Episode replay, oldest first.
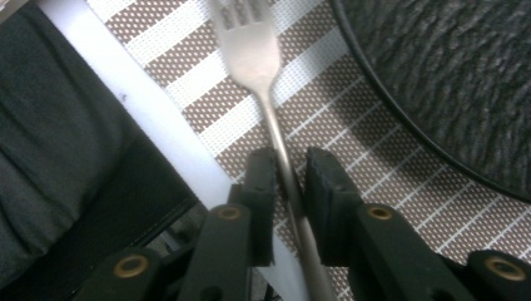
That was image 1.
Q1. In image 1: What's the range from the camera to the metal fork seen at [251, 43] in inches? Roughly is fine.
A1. 4 inches

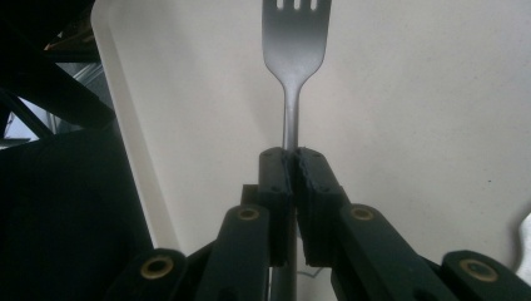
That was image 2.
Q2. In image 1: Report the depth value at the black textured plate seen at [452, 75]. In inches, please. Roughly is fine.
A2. 4 inches

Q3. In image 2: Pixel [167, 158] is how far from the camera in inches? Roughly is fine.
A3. 7 inches

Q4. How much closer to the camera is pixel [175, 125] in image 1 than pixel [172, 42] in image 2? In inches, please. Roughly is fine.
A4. 4 inches

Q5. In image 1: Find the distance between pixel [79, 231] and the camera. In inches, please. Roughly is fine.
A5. 9 inches

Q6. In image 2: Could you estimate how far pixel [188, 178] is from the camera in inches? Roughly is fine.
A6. 7 inches

